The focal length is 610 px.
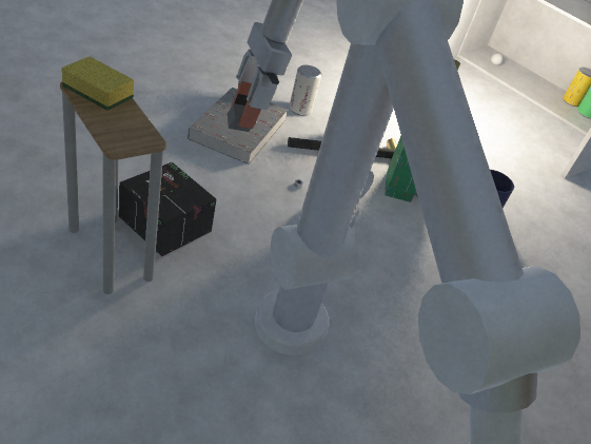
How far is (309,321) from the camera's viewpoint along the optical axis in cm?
108.2

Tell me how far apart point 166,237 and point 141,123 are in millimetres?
274

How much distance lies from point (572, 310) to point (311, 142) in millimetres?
1074

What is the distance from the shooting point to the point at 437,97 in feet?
2.06

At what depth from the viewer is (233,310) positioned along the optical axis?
1145mm

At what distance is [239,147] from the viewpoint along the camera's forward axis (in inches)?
57.83

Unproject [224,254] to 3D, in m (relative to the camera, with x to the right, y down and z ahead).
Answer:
(-0.141, 0.066, 1.246)

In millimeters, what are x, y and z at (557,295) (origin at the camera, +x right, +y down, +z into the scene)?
(242, 68, 552)

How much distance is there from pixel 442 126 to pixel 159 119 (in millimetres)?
1054

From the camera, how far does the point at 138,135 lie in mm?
954

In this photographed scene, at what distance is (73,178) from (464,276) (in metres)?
0.79

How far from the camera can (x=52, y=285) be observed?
3.631ft

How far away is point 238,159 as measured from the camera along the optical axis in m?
1.49

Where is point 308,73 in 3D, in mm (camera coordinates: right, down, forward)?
(34, -391, 1625)

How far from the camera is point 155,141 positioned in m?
0.95

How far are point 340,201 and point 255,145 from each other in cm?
64.1

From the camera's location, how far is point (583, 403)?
1146 millimetres

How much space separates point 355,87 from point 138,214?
0.59m
